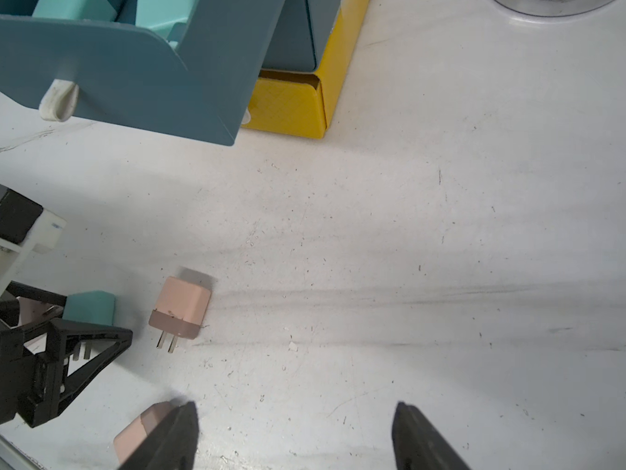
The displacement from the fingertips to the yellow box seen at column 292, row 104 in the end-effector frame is 0.6 cm left, 6.6 cm up and 26.2 cm forward.
